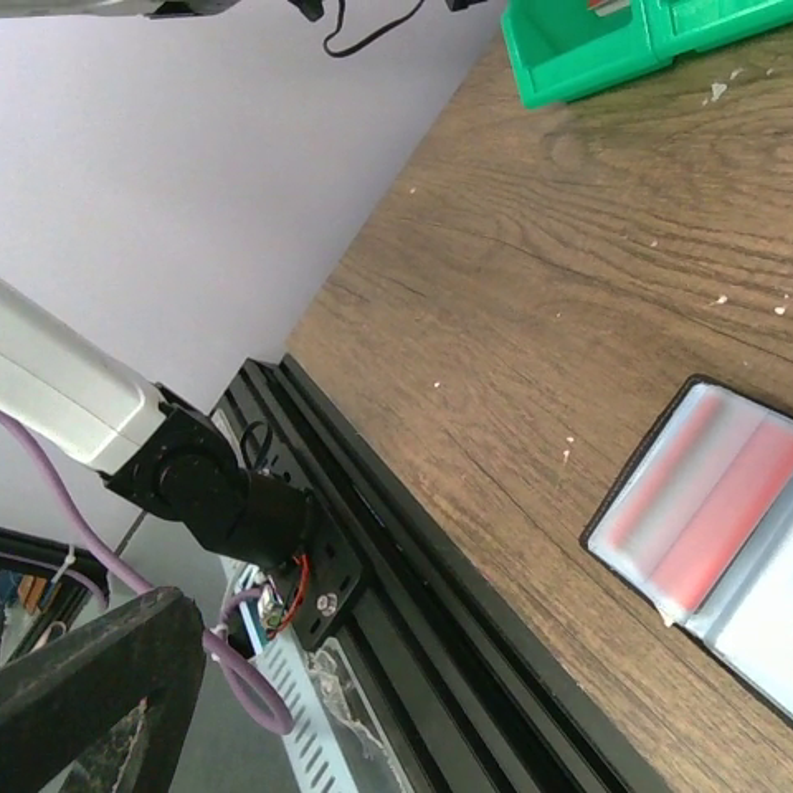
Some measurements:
### which way to nudge the arm for the card holder near 742,511, left or right
Answer in JSON.
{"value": "right"}

### Along the line the hand is pointing, how far ahead of the fingertips does the card holder near 742,511 lie, in m? Answer in JSON.
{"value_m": 0.149}

